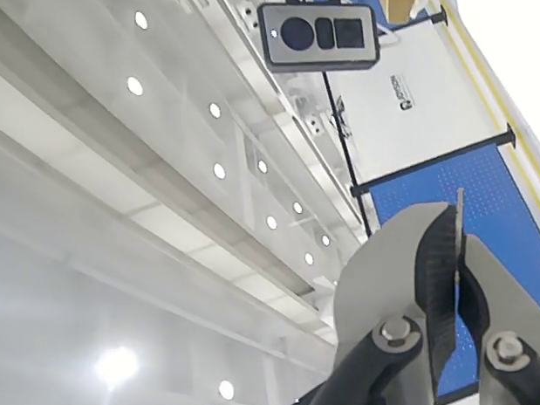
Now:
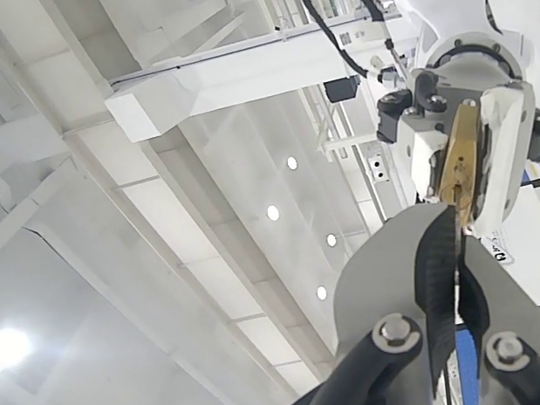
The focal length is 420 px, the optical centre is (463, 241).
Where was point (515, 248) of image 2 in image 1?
[417, 90]
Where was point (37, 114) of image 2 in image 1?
out of view
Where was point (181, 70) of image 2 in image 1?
out of view
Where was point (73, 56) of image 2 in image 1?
out of view
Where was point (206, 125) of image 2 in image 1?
out of view
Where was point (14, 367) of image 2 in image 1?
out of view
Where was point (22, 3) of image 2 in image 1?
out of view
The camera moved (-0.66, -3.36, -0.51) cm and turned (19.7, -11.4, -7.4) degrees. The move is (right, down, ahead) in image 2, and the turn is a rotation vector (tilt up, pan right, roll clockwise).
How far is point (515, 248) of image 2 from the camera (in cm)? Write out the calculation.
Match in image 1: (417, 90)
Lens distortion: small
With the camera's turn undone = (417, 90) rotated by (-19.7, 11.4, 7.4) degrees = (511, 241)
Shift in y = 241 − 248 = -7 px, too small to triangulate
Depth by eye ≈ 321.1 cm
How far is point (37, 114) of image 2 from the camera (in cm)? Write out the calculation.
Match in image 1: out of view, so can't triangulate
Depth by eye ≈ 280.1 cm
